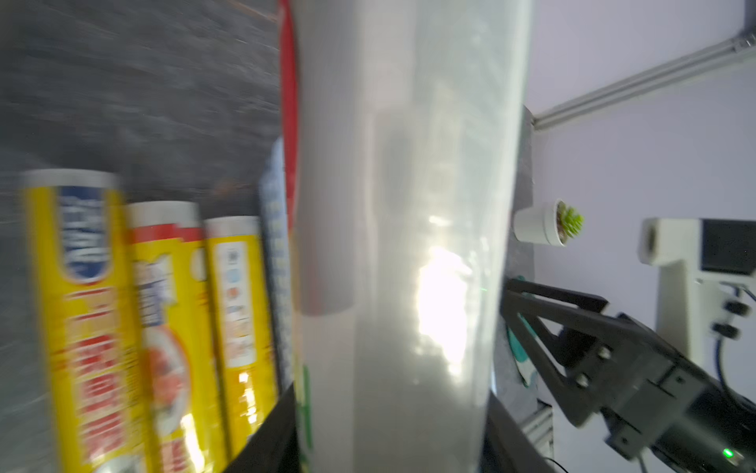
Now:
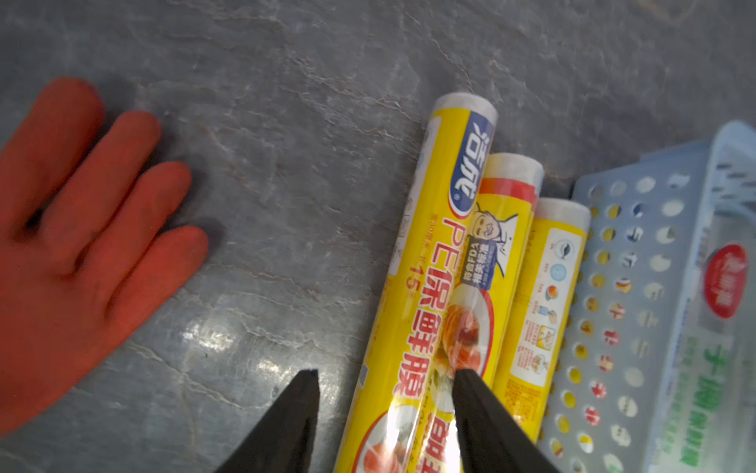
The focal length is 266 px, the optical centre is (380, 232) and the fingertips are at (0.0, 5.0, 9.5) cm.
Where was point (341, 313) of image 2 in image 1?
[21, 419]
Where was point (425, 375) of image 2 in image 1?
[122, 425]
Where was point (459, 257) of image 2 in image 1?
[118, 313]
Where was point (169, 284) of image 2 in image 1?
out of view
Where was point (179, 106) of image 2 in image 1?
out of view
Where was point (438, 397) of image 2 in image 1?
[159, 426]
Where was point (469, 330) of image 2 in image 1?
[160, 362]
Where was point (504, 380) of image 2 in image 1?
[227, 373]
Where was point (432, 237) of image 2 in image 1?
[67, 315]
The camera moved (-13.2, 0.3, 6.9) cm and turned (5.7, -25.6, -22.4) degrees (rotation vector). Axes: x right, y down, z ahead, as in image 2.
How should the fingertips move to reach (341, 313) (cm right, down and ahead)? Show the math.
In image 1: (21, 419)
Lens distortion: small
Corrected for the turn = (21, 419) rotated by (-5.7, 25.6, 22.4) degrees = (202, 296)
Parallax in x = 202 - 341 = -139 px
Pixels from centre = 202 - 380 = -178 px
Depth = (focal length * move right - pixels from centre * move ahead) / parallax = (266 * (-13.2) - (-178) * 6.9) / (-139) = (-3511.2 - (-1228.2)) / (-139) = -2283 / (-139) = 16.4 cm
Right of the camera ≈ -2.4 cm
Down from the camera ≈ 4.7 cm
Offset = (right, down, depth) - fingertips = (-2.4, 4.7, 16.4) - (0.0, 5.0, 9.5) = (-2.4, -0.3, 6.9) cm
Is that point where the fingertips would close? no
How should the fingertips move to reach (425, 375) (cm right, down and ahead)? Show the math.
In image 1: (122, 425)
Lens distortion: small
Corrected for the turn = (122, 425) rotated by (-5.7, 25.6, 22.4) degrees = (242, 335)
Parallax in x = 242 - 425 = -183 px
Pixels from centre = 242 - 380 = -138 px
Depth = (focal length * move right - pixels from centre * move ahead) / parallax = (266 * (-13.2) - (-138) * 6.9) / (-183) = (-3511.2 - (-952.2)) / (-183) = -2559 / (-183) = 14.0 cm
Right of the camera ≈ 2.4 cm
Down from the camera ≈ 7.1 cm
Offset = (right, down, depth) - fingertips = (2.4, 7.1, 14.0) - (0.0, 5.0, 9.5) = (2.4, 2.1, 4.5) cm
Is that point where the fingertips would close? no
